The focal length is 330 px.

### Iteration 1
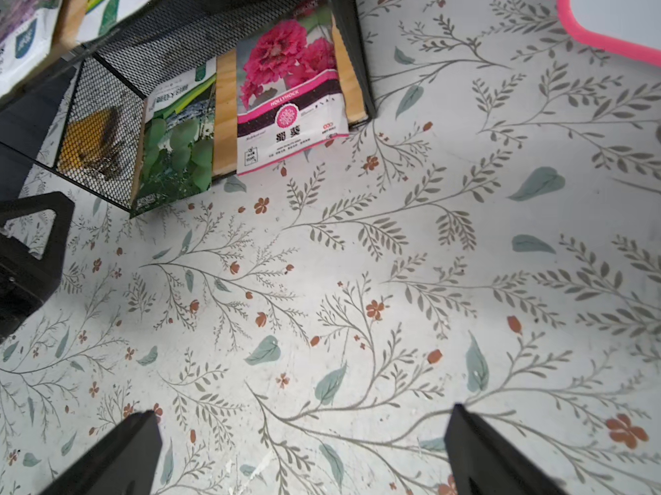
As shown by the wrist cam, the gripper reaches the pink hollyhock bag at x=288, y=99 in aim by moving up.
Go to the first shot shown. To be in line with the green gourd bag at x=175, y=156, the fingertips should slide 15.4 cm to the left.

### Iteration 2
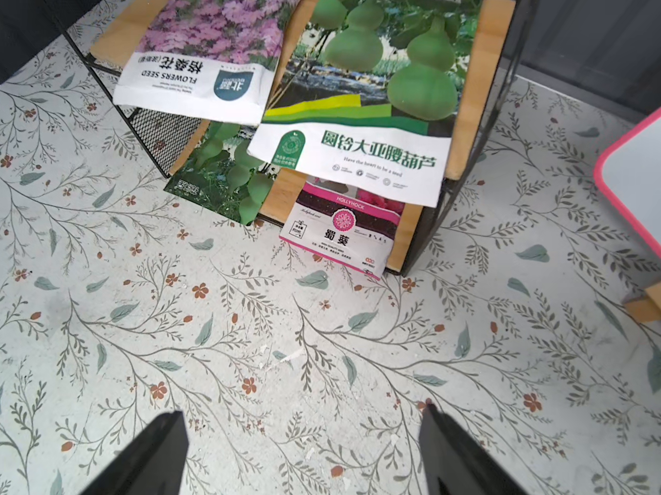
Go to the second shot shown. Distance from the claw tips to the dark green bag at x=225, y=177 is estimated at 32.5 cm.
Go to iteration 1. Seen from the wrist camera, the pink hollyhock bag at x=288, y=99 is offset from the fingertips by 2.0 cm to the left.
